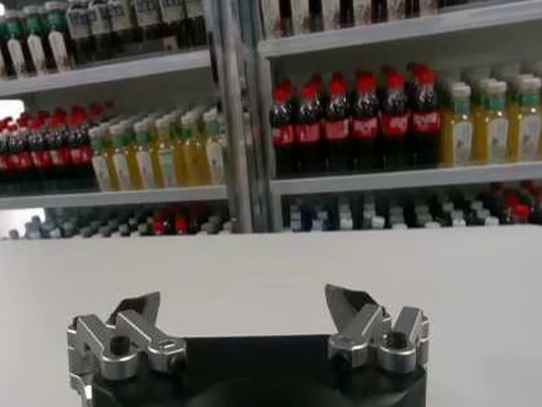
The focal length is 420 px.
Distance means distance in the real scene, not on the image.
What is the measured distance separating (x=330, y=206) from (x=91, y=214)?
0.853m

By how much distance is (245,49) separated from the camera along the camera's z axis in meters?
1.074

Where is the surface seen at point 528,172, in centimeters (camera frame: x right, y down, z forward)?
(59.5, -7.1, 103.4)

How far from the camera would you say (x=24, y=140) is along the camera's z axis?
4.087ft

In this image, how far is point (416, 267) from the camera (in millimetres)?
506

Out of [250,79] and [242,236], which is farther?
[250,79]

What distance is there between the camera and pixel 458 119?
1.051m

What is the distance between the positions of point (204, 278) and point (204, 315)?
0.264 ft

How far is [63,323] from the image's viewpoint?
0.461 m

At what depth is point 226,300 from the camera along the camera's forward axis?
0.477 metres

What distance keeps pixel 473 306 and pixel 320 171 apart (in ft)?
2.478

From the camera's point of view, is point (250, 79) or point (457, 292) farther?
point (250, 79)

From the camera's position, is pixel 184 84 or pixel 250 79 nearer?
pixel 250 79

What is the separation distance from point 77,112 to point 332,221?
2.955 ft

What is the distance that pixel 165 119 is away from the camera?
1179 millimetres

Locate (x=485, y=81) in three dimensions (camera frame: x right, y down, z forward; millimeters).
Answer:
(511, -294, 1063)

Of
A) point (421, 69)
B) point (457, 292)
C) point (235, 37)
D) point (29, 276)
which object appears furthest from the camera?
point (421, 69)

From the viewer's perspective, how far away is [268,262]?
552mm

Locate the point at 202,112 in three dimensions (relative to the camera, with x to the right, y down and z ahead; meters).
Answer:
(-0.201, -0.261, 1.210)

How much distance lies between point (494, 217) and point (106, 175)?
1073 millimetres

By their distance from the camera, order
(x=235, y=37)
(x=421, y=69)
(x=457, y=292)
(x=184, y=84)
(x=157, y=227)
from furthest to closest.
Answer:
(x=184, y=84), (x=157, y=227), (x=421, y=69), (x=235, y=37), (x=457, y=292)

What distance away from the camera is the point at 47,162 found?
125.3cm

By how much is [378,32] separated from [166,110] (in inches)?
26.38
